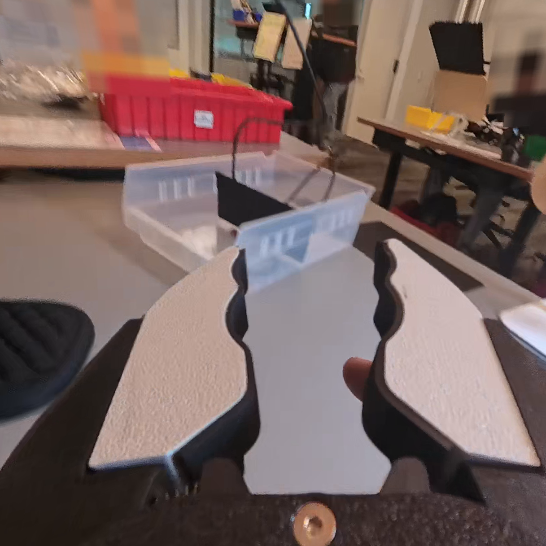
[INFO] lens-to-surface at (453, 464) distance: 2 in
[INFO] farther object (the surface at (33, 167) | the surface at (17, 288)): The surface at (33, 167)
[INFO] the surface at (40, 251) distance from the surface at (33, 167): 12 in
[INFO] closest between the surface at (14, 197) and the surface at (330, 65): The surface at (14, 197)
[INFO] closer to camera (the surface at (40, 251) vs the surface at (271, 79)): The surface at (40, 251)
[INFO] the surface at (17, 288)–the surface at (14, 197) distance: 11 in
